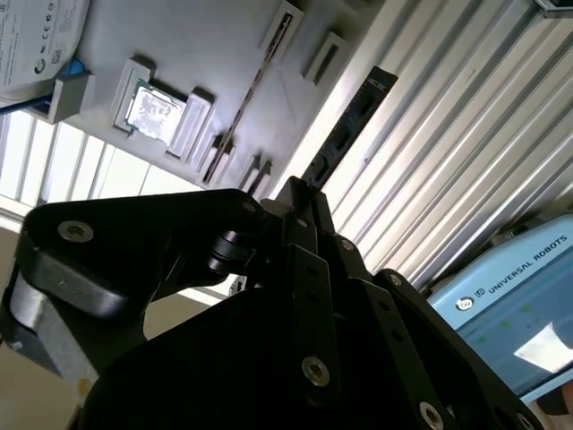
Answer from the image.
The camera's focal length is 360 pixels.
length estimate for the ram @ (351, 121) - 5 centimetres
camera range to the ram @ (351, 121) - 14 centimetres
